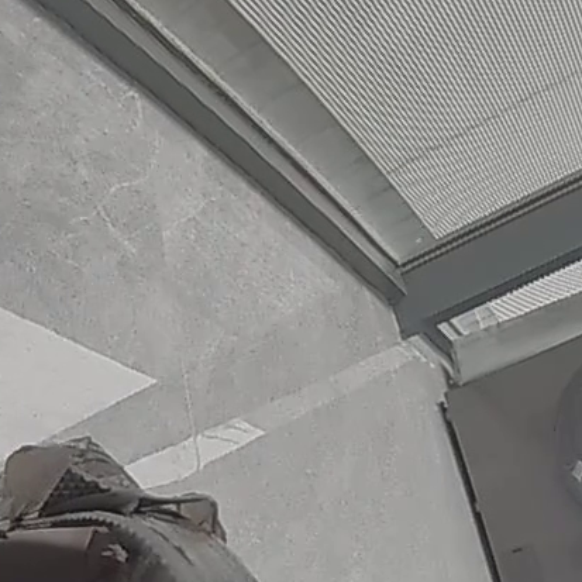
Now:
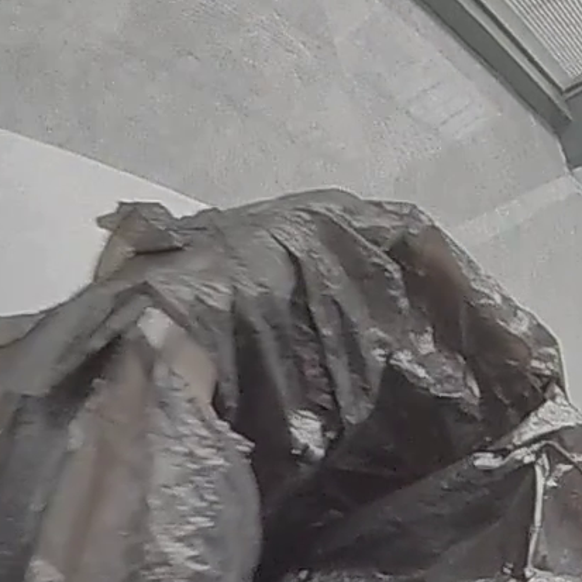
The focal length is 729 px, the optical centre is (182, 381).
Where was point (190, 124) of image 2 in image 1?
[2, 330]
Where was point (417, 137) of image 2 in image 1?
[240, 324]
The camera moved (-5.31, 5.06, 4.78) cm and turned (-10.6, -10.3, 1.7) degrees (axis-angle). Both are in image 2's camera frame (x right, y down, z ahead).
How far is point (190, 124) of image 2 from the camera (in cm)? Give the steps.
Match in image 1: (2, 330)
Lens distortion: too large to triangulate
Estimated depth ≈ 56.6 cm
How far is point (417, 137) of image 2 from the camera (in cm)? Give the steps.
Match in image 1: (240, 324)
Lens distortion: too large to triangulate
Estimated depth ≈ 88.7 cm
